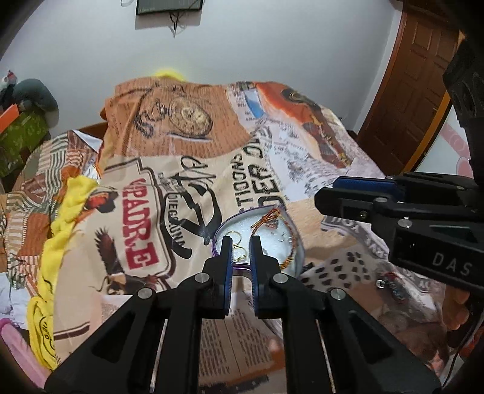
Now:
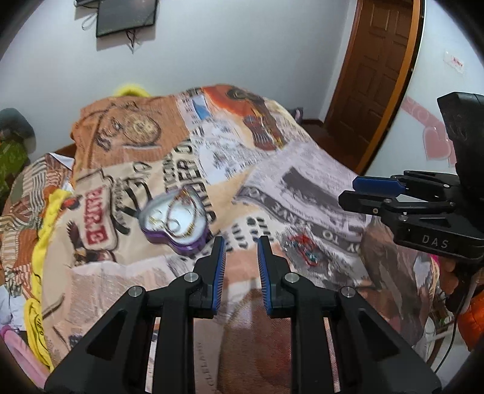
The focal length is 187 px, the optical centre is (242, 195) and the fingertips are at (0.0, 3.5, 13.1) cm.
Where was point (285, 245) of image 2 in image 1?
[380, 284]
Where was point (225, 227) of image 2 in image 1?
[320, 260]
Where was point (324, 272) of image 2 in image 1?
[406, 309]
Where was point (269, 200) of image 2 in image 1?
[361, 231]
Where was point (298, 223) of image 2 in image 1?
[384, 257]
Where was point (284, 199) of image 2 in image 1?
[371, 230]
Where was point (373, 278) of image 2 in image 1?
[439, 315]
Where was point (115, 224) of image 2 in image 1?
[169, 242]
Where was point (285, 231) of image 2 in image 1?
[376, 268]
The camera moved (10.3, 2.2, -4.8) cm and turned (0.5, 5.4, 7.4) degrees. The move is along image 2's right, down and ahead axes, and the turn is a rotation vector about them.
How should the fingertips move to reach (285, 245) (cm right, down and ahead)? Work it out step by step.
In image 1: (380, 284)
Lens distortion: too large to triangulate
Depth by eye ≈ 21.5 cm
Right of the camera ≈ 5.2 cm
Down from the camera ≈ 6.1 cm
From the fingertips = (right, down, depth) − fingertips = (5.2, 6.1, 21.5) − (0.0, 3.5, 13.1) = (5.2, 2.6, 8.4) cm
Is that point where the fingertips would close? no
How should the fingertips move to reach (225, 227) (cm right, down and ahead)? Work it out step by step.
In image 1: (320, 260)
Lens distortion: too large to triangulate
Depth by eye ≈ 24.8 cm
Right of the camera = (x − centre x) × depth / focal length = (225 − 242) × 24.8 / 187 = -2.3 cm
Down from the camera = (y − centre y) × depth / focal length = (227 − 195) × 24.8 / 187 = 4.2 cm
From the fingertips = (right, down, depth) − fingertips = (-2.3, 4.2, 24.8) − (0.0, 3.5, 13.1) = (-2.3, 0.7, 11.7) cm
Is that point where the fingertips would close? no
